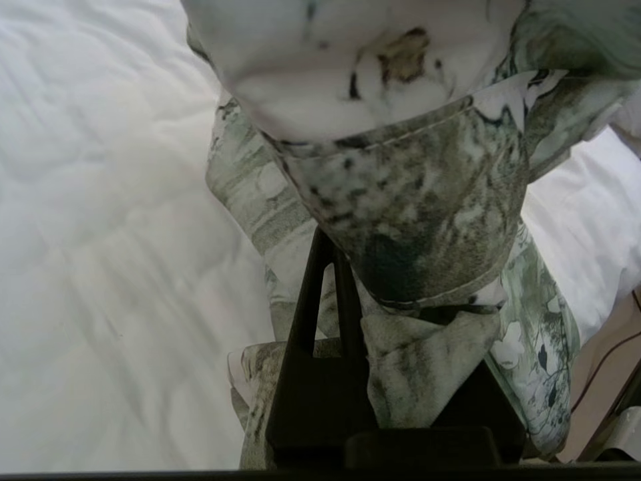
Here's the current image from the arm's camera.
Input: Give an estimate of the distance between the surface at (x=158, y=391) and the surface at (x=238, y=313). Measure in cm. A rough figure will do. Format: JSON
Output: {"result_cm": 8}
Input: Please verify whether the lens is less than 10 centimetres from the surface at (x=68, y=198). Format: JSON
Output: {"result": false}
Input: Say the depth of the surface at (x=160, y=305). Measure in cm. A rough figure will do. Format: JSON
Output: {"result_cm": 32}
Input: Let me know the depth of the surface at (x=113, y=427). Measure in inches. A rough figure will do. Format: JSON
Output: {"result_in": 11}
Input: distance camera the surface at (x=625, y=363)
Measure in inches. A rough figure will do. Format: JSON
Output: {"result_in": 46}
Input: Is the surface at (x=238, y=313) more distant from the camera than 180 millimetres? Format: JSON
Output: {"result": true}
